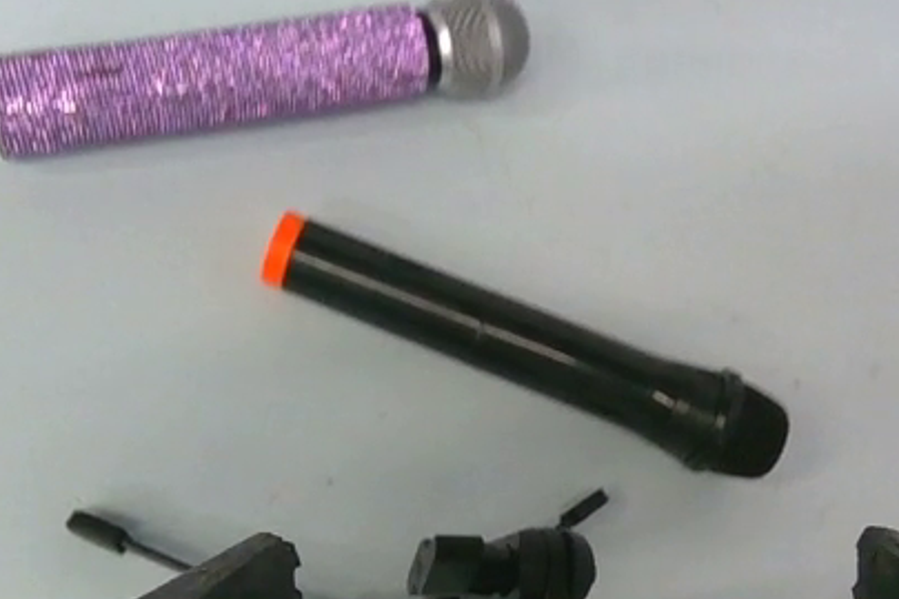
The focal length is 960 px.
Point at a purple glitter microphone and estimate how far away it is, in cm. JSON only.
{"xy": [207, 80], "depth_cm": 39.4}
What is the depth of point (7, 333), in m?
0.370
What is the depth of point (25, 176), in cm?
39.1
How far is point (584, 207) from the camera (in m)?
0.487
